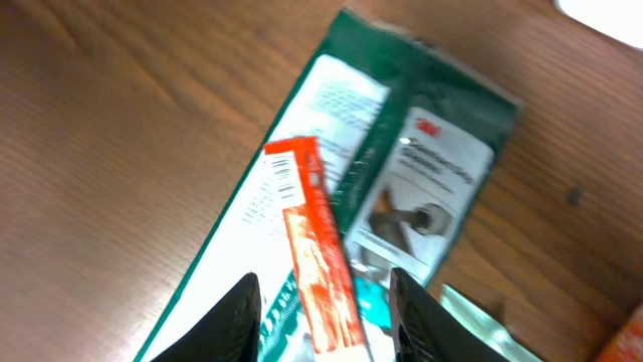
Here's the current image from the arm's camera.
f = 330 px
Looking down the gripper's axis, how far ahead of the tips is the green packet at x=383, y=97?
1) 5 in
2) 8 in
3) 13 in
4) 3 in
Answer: 1
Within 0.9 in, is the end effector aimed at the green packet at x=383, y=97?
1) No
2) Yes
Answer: 1
